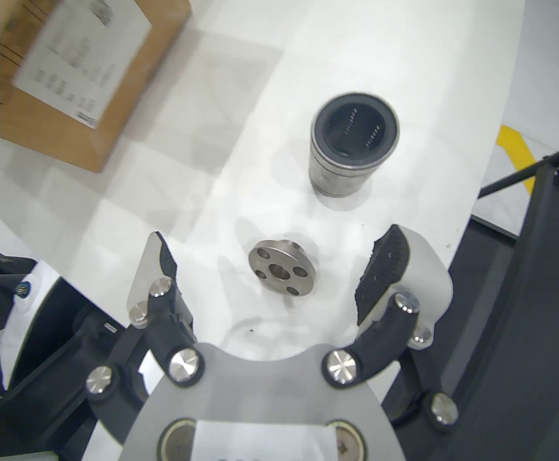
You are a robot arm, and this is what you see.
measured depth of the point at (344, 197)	186 mm
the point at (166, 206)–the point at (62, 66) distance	145 mm
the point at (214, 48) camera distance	229 mm
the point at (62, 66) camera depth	152 mm
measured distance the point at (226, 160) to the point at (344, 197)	121 mm
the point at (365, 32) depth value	199 mm
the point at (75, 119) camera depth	179 mm
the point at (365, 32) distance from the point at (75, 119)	298 mm
